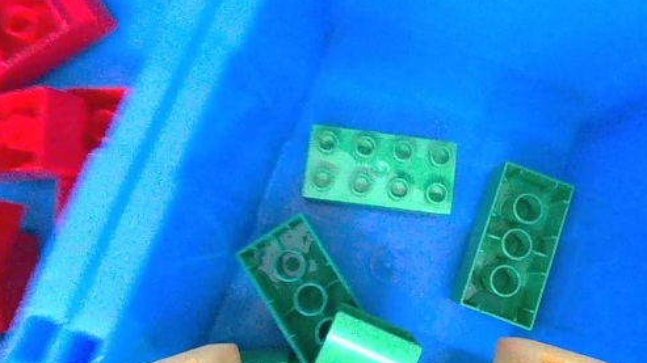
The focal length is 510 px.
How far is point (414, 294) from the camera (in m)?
0.230
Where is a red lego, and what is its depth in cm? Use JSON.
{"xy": [43, 17], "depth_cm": 22.2}
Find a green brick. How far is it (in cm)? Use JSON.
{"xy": [365, 168], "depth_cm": 21.9}
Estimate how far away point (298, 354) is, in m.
0.200
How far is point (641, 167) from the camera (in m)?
0.179
